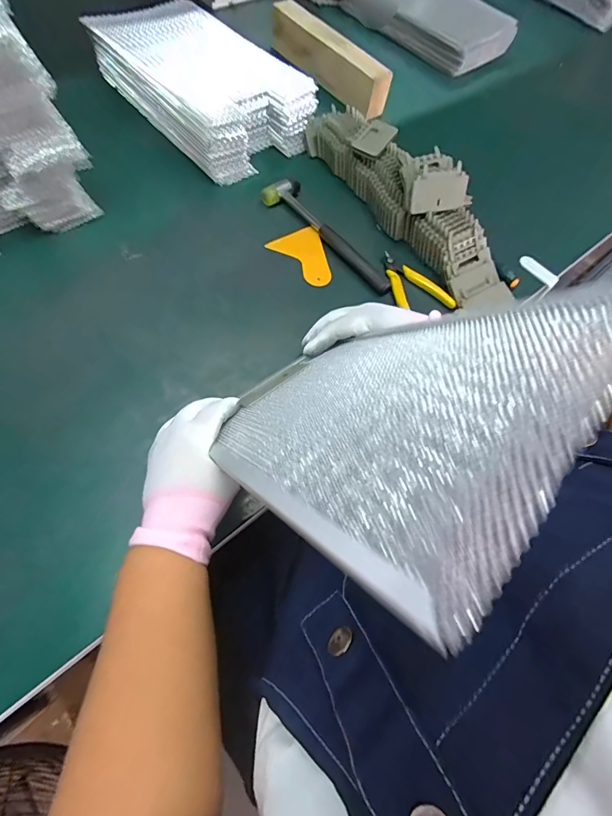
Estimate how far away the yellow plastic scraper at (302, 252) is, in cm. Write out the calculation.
Opposite edges: (274, 239), (328, 284)
True span parallel to the image plane ≈ 9.8 cm
Apparent span = √((328 - 274)² + (284 - 239)²) = 70 px
Focal length ≈ 390 px
Distance = focal length × true span / apparent span = 390 × 9.8 / 70 = 54.6 cm
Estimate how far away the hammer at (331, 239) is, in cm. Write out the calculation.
Opposite edges: (265, 188), (390, 288)
True span parallel to the image plane ≈ 22.4 cm
Apparent span = √((390 - 265)² + (288 - 188)²) = 160 px
Distance = focal length × true span / apparent span = 390 × 22.4 / 160 = 54.6 cm
